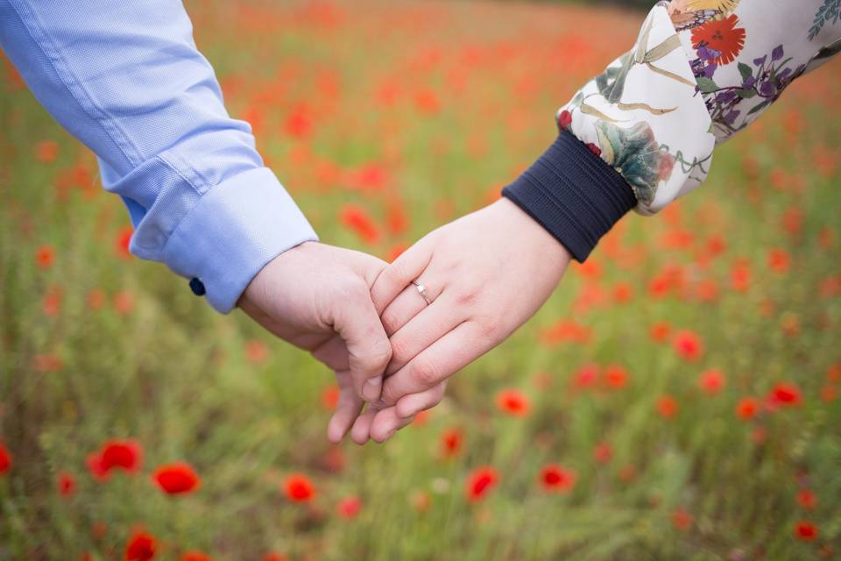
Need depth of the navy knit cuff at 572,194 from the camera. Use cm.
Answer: I'd estimate 44.7 centimetres.
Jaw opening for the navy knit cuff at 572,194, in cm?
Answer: Best guess: 6.6 centimetres.
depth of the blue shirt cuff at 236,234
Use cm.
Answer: Around 44.1 centimetres.
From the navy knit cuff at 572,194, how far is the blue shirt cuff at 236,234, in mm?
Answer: Looks like 220 millimetres.
